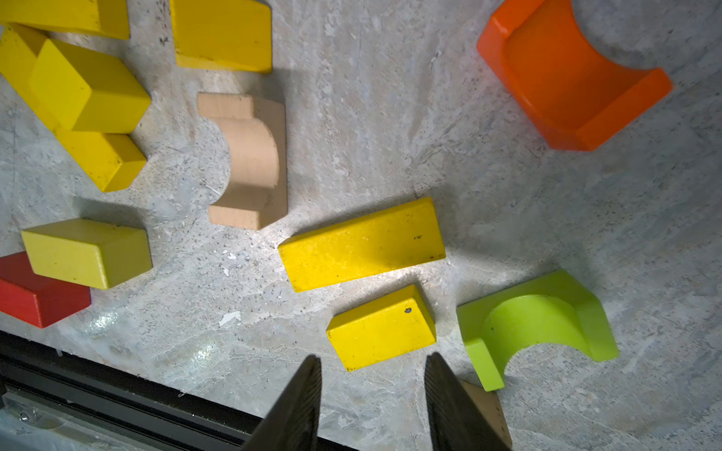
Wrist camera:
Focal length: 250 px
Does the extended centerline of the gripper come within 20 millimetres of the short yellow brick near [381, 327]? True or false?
False
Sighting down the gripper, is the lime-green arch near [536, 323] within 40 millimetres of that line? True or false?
False
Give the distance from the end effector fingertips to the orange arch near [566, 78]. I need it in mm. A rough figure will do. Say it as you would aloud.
One hundred thirty-four millimetres
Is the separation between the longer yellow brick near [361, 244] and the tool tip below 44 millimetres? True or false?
False
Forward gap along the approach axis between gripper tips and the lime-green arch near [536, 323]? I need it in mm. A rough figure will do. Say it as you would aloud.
Thirty-seven millimetres
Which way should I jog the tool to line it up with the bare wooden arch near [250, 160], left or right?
Left
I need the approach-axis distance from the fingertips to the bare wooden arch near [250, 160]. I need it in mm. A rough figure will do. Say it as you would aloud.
Seventy-three millimetres
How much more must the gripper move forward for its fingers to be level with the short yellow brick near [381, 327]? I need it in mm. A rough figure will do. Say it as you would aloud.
Forty-six millimetres
